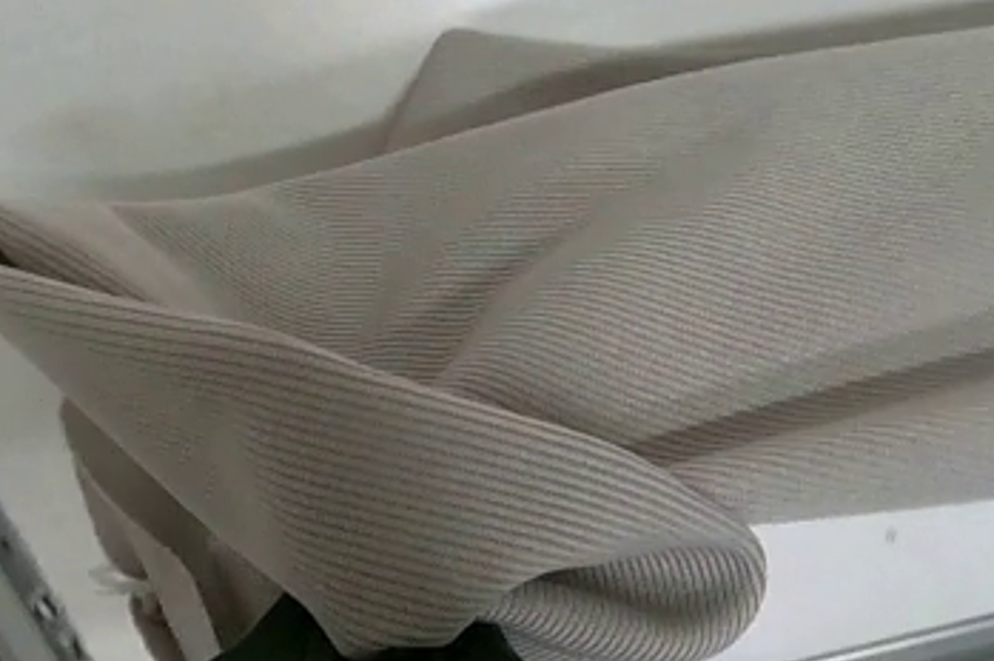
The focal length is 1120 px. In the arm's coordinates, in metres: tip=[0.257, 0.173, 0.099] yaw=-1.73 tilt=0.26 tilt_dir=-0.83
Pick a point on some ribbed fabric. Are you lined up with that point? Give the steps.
Ribbed fabric: at (633, 309)
Going straight down, the gripper lands at: (331, 246)
Offset right in the image ~ 0.040 m
Offset up in the image ~ 0.021 m (measured parallel to the ground, though from here the point appears below the landing spot)
Image right, in the arm's axes = (cos(yaw), sin(yaw)) = (cos(-1.73), sin(-1.73)) = (-0.159, -0.987)
Image up, in the arm's axes = (-sin(yaw), cos(yaw)) = (0.987, -0.159)
Move = offset right * image right + offset up * image up = 0.040 * (-0.159, -0.987) + 0.021 * (0.987, -0.159) = (0.014, -0.043) m
New position = tip + move = (0.257, 0.173) + (0.014, -0.043) = (0.271, 0.130) m
Length of the move = sqrt(0.014**2 + (-0.043)**2) = 0.045 m
Lined up (within 0.02 m)? 0.045 >= 0.02, so no
